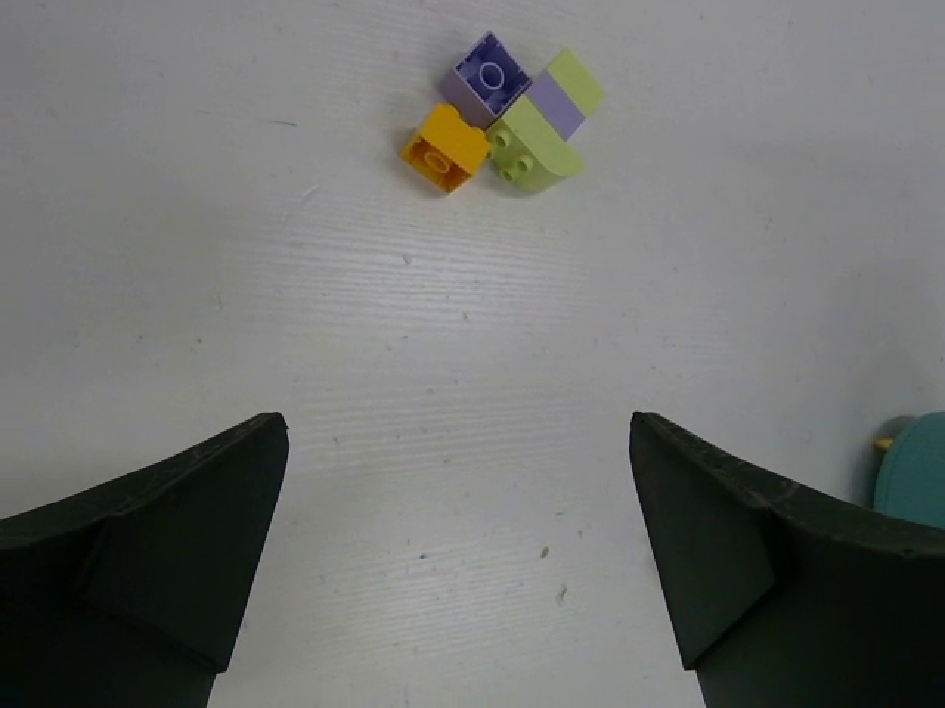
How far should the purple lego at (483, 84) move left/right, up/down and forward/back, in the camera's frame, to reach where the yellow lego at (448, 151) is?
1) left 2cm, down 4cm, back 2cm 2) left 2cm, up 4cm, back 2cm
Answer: 1
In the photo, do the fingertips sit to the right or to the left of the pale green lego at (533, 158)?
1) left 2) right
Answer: 1
